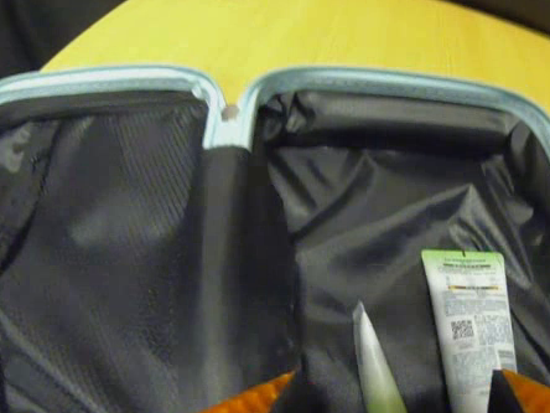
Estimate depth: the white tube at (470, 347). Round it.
Depth: 0.19 metres.
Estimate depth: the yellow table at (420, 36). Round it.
Depth: 0.45 metres.
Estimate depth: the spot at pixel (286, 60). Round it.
Depth: 0.39 metres.
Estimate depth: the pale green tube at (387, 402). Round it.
Depth: 0.17 metres.
